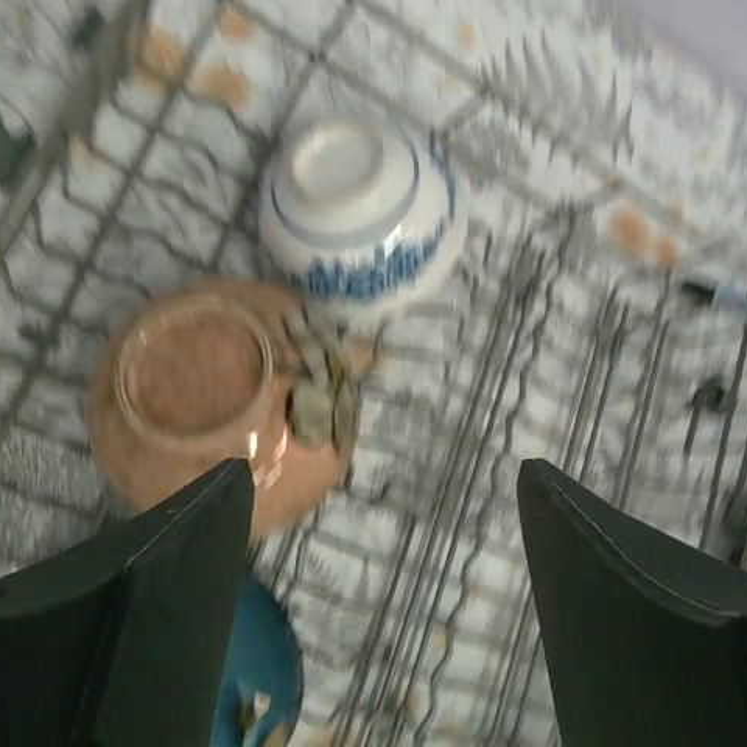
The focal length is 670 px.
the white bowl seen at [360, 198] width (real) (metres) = 0.102
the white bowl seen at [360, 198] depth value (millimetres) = 313
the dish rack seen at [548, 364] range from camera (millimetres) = 476
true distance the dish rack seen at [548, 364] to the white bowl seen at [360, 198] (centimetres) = 21.8
